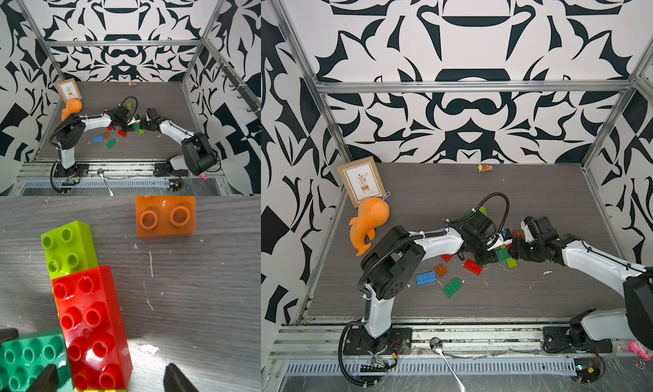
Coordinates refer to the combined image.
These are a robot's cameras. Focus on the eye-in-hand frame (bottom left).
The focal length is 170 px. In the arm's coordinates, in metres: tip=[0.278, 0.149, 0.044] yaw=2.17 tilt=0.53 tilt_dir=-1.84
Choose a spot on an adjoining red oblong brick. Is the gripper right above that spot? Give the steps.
Adjoining red oblong brick: pixel (90, 320)
Going straight down, the gripper lands at: (115, 370)
Gap right in the picture ≈ -0.014 m
Gap up in the picture ≈ 0.025 m
Picture right, in the arm's axes = (cos(yaw), sin(yaw)) = (cos(2.17), sin(2.17)) = (-0.564, 0.826)
Picture up, in the arm's axes = (-sin(yaw), cos(yaw)) = (-0.826, -0.564)
Move = gap right * picture right + gap up * picture up = -0.014 * (-0.564, 0.826) + 0.025 * (-0.826, -0.564) = (-0.013, -0.026) m
Target = tip + move = (0.278, 0.149) + (-0.013, -0.026) = (0.265, 0.123) m
Length of the move = sqrt((-0.013)^2 + (-0.026)^2) = 0.029 m
Lined up (within 0.02 m)? 0.029 >= 0.02, so no
